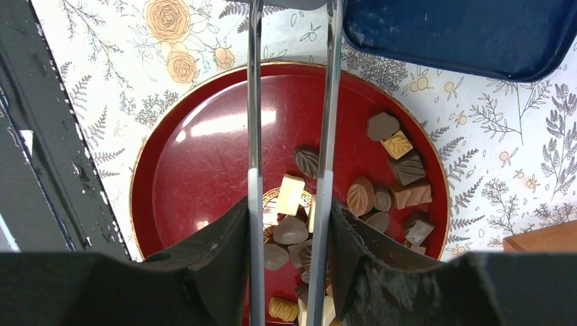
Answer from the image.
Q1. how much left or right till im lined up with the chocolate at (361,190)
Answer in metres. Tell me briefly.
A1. Estimate: 0.064 m to the right.

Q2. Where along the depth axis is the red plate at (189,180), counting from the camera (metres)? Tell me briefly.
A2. 0.293 m from the camera.

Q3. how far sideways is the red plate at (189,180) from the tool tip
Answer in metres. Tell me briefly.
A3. Close to 0.101 m to the left.

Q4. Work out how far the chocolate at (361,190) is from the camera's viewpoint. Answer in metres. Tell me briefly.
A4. About 0.267 m from the camera.

